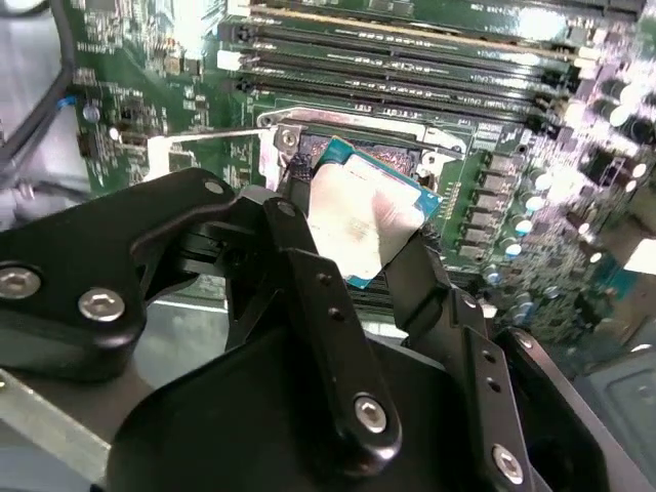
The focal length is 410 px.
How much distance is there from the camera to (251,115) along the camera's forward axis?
0.197 meters

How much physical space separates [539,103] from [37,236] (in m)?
0.194

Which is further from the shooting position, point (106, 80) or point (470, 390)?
point (106, 80)

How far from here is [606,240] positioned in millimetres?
216

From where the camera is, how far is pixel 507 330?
114mm

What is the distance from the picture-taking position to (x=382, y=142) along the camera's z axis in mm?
199

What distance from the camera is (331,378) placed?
63 millimetres

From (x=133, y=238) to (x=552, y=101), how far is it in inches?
6.95

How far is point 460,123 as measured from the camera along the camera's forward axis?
19.3 cm

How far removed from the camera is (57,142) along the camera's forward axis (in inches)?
8.89

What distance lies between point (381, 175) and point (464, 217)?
3.92 inches

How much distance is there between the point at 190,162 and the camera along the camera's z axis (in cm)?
21.3

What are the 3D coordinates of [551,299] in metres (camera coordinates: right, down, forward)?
(0.138, 0.034, 0.247)

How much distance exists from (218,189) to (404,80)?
0.383 ft

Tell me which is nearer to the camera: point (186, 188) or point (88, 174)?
point (186, 188)

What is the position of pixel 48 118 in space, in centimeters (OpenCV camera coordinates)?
(-11.8, -5.3, 17.1)

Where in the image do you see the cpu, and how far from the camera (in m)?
(364, 220), 0.147 m

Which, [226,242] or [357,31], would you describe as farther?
[357,31]
